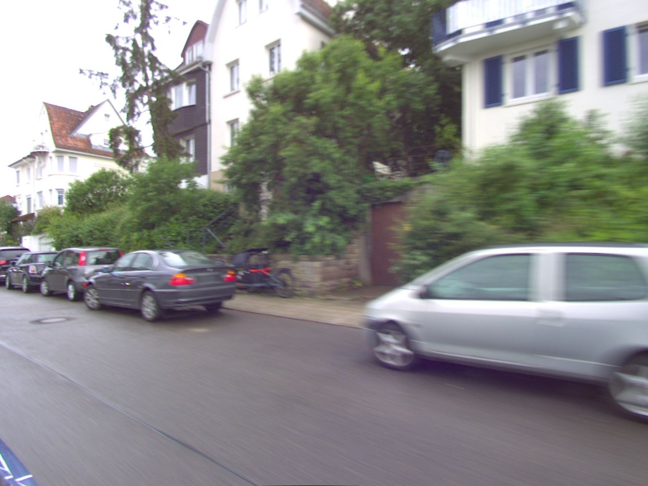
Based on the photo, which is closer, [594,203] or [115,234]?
[594,203]

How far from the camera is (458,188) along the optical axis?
29.8 ft

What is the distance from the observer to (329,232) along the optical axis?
1075 centimetres

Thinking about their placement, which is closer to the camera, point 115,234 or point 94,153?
point 115,234

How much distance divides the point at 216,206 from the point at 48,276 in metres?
6.63

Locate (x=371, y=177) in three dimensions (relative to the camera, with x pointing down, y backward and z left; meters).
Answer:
(-1.96, -12.54, -1.44)

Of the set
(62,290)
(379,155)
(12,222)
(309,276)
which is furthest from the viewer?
(12,222)

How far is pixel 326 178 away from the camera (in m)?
10.8

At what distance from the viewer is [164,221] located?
15510 mm

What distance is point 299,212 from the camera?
11.0 meters

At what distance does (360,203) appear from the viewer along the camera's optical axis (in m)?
12.5

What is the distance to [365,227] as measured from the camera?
12505 mm

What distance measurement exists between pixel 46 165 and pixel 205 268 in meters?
40.5

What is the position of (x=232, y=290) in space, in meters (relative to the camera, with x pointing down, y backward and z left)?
(0.97, -8.41, 1.92)

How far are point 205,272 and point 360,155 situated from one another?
21.8 feet

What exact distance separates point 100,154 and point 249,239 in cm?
3391

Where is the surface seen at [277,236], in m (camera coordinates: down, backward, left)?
(-0.17, -11.27, 1.30)

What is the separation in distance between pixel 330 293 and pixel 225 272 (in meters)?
3.15

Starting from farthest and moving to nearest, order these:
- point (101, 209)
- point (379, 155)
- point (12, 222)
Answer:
1. point (12, 222)
2. point (101, 209)
3. point (379, 155)

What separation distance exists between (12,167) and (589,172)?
54.0 metres

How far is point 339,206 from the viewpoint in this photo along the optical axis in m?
11.5

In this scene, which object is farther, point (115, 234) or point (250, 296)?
point (115, 234)

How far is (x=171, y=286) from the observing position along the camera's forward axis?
7.55 m
